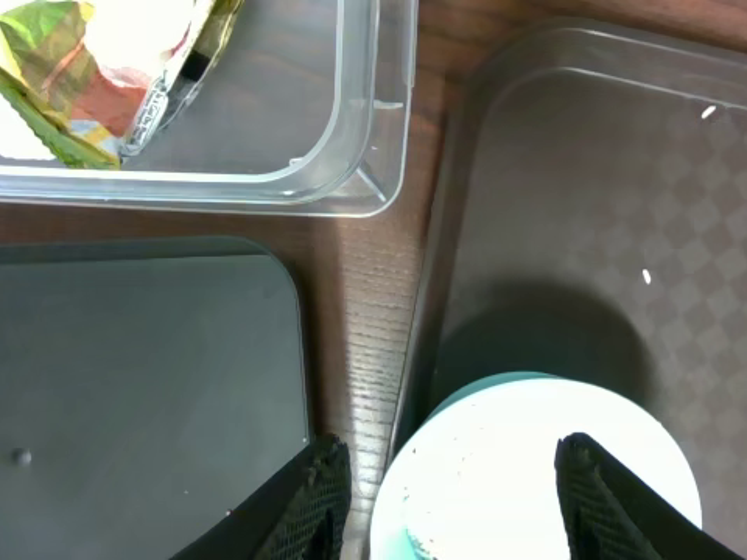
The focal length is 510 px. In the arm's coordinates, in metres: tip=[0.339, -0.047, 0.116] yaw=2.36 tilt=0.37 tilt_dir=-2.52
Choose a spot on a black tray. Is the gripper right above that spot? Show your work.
Black tray: at (685, 257)
Going straight down, the gripper lands at: (427, 331)
Gap right in the image ≈ 0.112 m
Gap up in the image ≈ 0.034 m
Image right, in the arm's axes = (cos(yaw), sin(yaw)) = (cos(2.36), sin(2.36)) = (-0.710, 0.704)
Image up, in the arm's axes = (-sin(yaw), cos(yaw)) = (-0.704, -0.710)
Move = gap right × image right + gap up × image up = 0.112 × (-0.710, 0.704) + 0.034 × (-0.704, -0.710) = (-0.103, 0.055) m
Goal = tip + move = (0.339, -0.047) + (-0.103, 0.055) = (0.236, 0.008) m
Distance to move = √((-0.103)² + 0.055²) = 0.117 m
Lined up (within 0.02 m)? 0.117 ≥ 0.02, so no
